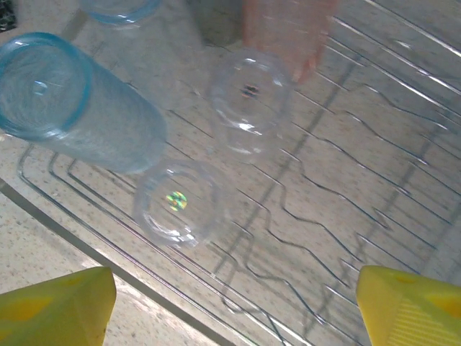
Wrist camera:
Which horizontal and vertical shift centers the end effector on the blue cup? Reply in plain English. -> Move 94 millimeters to the left and 36 millimeters up to align with the blue cup.
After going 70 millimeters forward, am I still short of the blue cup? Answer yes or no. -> yes
